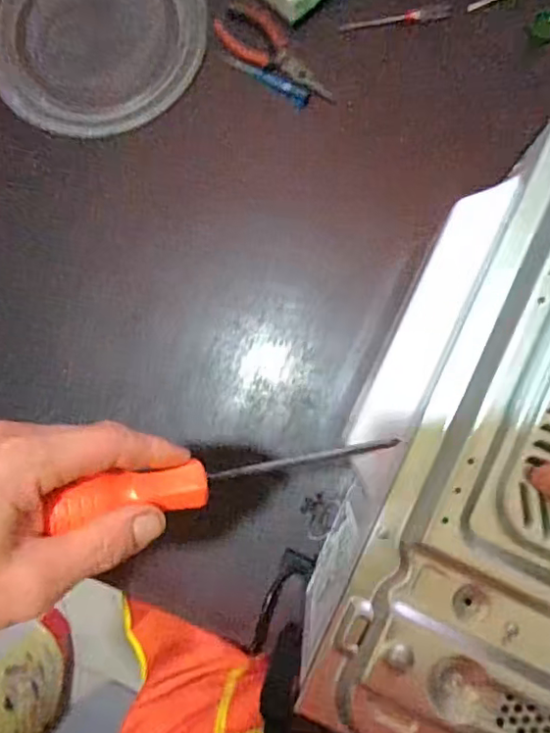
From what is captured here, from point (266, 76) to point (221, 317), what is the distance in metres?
0.272

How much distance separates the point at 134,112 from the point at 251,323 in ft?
0.905

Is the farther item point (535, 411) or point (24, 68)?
point (24, 68)

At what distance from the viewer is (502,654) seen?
1.156 ft

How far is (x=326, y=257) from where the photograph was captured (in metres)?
0.626

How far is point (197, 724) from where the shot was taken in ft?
1.636

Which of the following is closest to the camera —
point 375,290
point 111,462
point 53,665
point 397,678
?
point 111,462

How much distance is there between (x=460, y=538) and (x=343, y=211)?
0.389 meters

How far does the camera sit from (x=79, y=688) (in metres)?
1.335

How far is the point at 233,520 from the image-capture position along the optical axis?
610 millimetres

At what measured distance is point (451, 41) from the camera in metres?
0.632

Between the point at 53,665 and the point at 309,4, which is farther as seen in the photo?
the point at 53,665

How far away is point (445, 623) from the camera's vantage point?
1.167ft

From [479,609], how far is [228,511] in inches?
12.04

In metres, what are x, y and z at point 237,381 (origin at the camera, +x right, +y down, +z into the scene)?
(-0.039, 0.016, 0.620)

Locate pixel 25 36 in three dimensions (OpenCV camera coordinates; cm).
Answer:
(-29.2, -38.7, 68.3)

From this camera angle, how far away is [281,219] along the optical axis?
25.10 inches

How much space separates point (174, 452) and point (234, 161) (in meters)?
0.432

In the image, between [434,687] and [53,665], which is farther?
[53,665]

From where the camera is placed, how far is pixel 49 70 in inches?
26.47

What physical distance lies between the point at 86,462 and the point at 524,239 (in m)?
0.301

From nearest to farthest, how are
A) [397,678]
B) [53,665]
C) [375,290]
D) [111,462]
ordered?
[111,462] → [397,678] → [375,290] → [53,665]

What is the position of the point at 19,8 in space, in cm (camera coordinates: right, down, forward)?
(-30.5, -42.7, 69.2)
